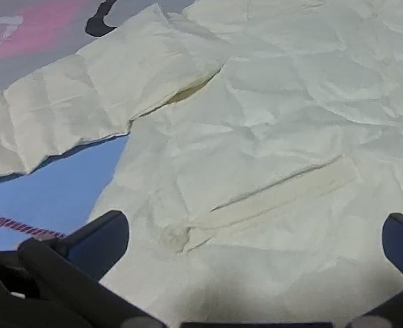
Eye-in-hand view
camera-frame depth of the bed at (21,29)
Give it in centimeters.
~59.9 cm

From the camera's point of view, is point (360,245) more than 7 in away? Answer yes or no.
yes

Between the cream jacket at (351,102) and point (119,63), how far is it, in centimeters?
~27.1 cm

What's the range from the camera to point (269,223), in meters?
~0.296 m

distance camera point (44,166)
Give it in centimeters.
~39.7 cm

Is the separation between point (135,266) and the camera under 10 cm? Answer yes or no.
no

